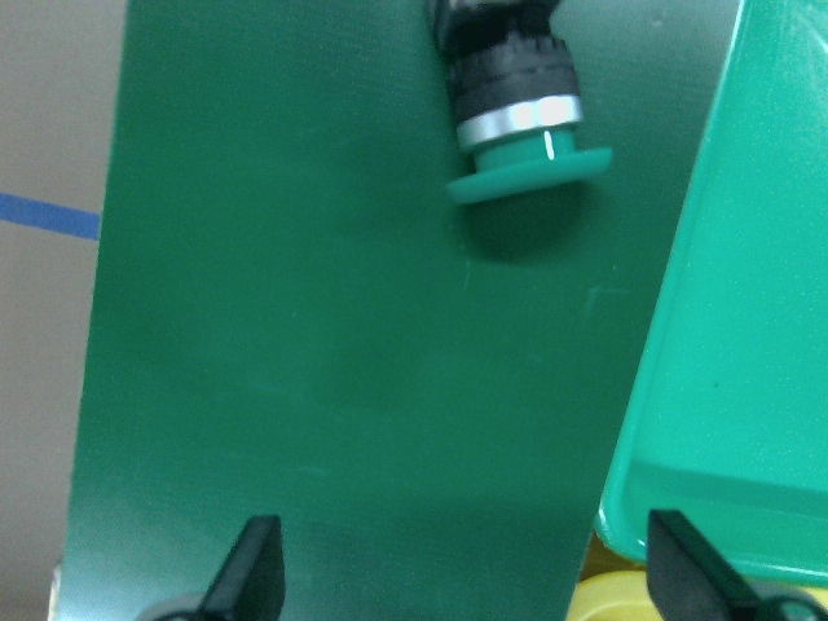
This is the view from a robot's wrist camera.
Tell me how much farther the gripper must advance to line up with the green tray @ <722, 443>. 8.7 centimeters or so.
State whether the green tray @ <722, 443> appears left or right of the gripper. For the green tray @ <722, 443>, it's right.
